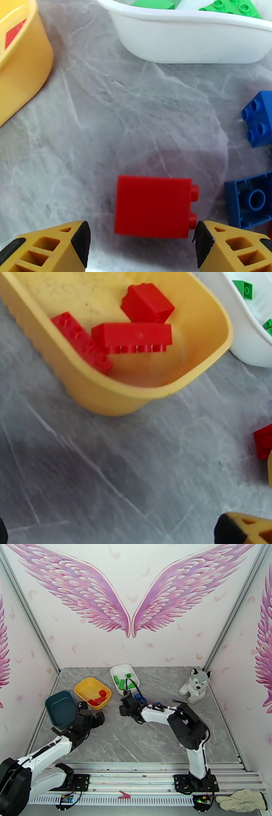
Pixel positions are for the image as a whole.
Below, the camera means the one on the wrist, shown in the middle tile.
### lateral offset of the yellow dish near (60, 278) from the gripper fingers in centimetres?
Just about 5.7 cm to the left.

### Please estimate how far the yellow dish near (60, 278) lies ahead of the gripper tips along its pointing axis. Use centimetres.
Approx. 21.5 cm.

